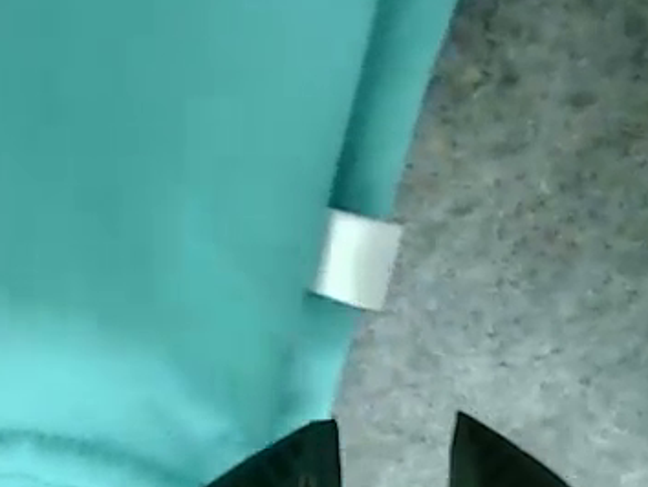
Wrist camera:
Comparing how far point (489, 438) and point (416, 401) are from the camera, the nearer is point (489, 438).
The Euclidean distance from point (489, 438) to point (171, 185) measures 6.1 cm.
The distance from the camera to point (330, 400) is 14.1 cm.
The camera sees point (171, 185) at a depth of 12.4 cm.
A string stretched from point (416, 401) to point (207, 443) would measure 3.8 cm.
